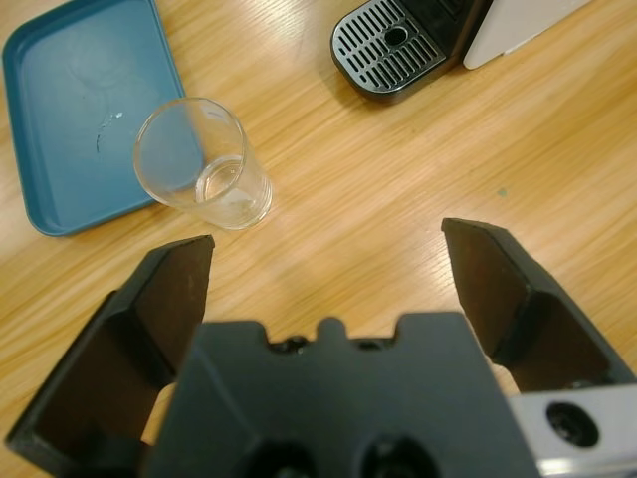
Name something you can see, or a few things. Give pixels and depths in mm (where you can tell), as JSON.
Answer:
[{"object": "small clear glass tumbler", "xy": [204, 164]}, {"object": "blue tray", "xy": [79, 110], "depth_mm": 280}]

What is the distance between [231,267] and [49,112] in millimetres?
243

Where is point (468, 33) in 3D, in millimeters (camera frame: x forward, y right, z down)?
(223, 109, -172)

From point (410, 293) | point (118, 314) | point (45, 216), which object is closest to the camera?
point (118, 314)

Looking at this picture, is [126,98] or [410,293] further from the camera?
[126,98]

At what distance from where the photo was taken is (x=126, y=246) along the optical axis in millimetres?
265

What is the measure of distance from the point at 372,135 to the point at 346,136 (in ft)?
0.076

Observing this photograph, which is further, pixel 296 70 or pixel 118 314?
pixel 296 70

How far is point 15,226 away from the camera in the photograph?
0.272m

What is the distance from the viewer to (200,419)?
0.043 meters

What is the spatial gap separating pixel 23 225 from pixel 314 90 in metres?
0.301

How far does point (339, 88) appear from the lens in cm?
27.2

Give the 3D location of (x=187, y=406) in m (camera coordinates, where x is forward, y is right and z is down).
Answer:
(0.045, -0.021, 0.022)

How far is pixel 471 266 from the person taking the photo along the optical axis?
3.86 inches

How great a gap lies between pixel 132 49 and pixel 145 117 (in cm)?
7.5

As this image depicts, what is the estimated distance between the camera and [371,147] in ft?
0.867

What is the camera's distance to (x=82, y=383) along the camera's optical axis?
0.060 metres

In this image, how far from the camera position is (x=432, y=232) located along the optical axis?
0.831 ft
